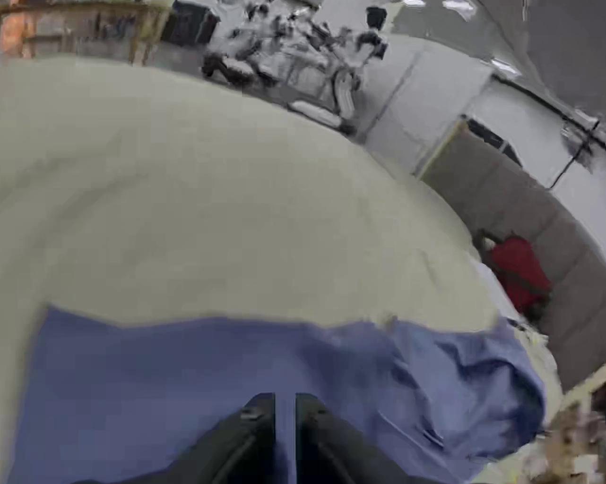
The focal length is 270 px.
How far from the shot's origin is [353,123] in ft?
7.968

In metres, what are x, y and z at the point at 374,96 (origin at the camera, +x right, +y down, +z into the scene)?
(0.959, -1.970, 3.227)

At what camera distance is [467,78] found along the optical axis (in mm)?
2141

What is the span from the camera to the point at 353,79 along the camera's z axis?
224.2cm

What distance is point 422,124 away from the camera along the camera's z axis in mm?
2611

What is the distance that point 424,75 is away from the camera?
102.05 inches

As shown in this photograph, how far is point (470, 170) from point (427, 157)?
1799mm

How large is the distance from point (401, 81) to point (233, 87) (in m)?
2.087

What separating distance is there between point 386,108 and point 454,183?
2.482 metres

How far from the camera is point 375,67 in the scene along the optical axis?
3230 millimetres

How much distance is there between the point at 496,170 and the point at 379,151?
2388 mm

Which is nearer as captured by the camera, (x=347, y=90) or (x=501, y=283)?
(x=501, y=283)

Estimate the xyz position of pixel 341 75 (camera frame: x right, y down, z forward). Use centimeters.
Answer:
(37.3, -155.8, 221.4)

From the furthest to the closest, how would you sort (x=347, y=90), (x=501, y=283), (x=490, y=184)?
(x=347, y=90) > (x=490, y=184) > (x=501, y=283)

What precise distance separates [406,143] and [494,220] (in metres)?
2.223

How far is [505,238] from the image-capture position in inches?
31.43

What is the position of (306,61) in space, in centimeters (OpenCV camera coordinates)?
(8.2, -255.5, 328.5)

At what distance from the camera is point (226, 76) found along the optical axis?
9.893 feet

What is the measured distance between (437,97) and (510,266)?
2.559 meters

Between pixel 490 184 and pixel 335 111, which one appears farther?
pixel 335 111

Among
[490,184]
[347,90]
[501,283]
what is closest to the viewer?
[501,283]

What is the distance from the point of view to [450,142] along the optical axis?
111.9cm
